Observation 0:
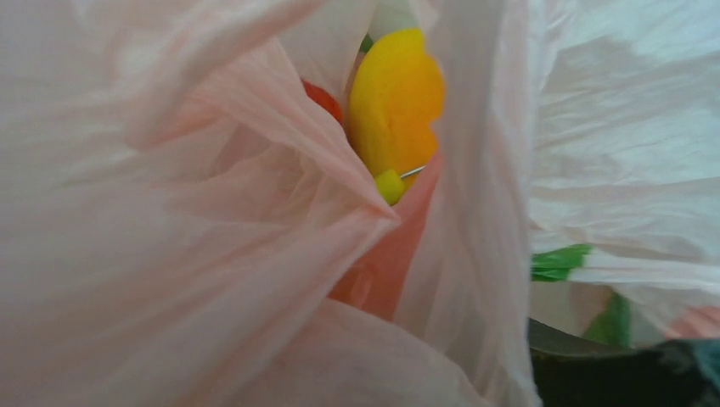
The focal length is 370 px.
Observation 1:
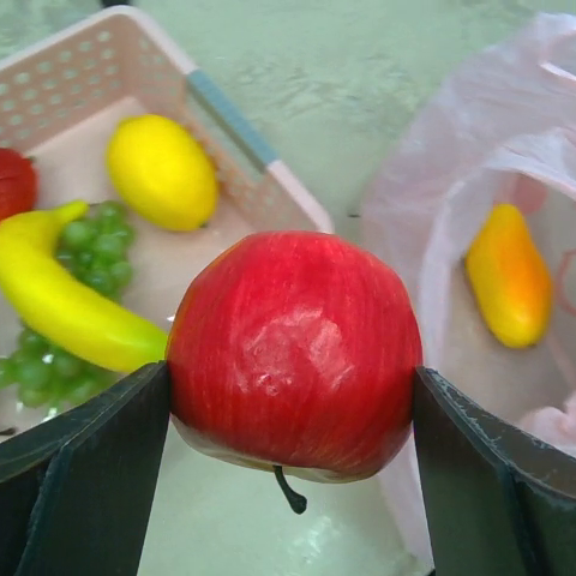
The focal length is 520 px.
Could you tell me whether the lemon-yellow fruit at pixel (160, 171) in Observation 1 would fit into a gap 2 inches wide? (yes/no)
no
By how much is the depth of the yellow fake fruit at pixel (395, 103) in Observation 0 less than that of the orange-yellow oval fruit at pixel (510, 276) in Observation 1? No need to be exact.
8 inches
